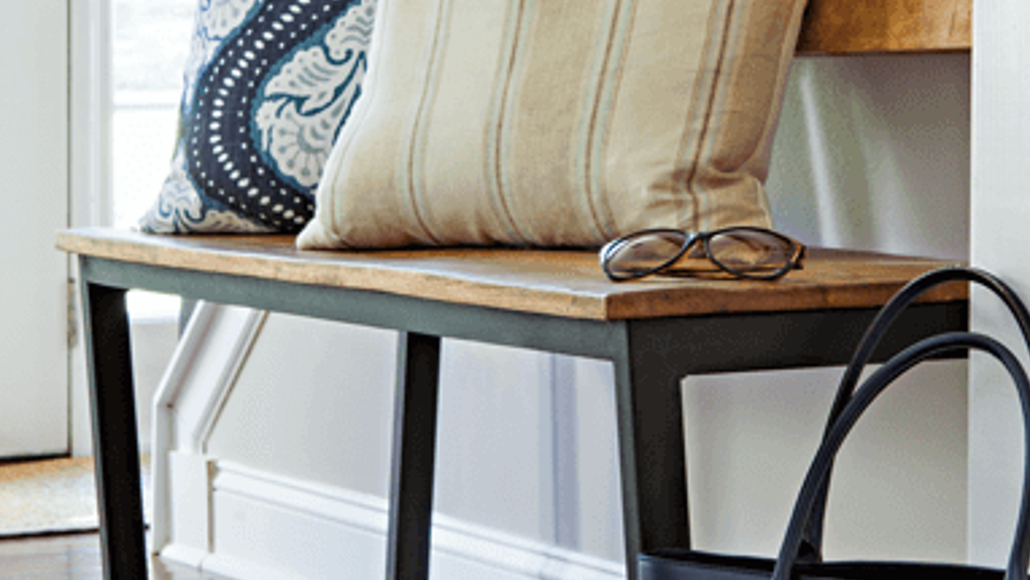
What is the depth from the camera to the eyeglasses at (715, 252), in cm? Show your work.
Edge pixels: (599, 254), (805, 252)
True size parallel to the image plane ≈ 15.1 cm
Size in the image = √((805 - 599)² + (254 - 252)²) = 206 px
Focal length ≈ 2490 px
Depth = focal length × true size / size in the image = 2490 × 15.1 / 206 = 182.5 cm
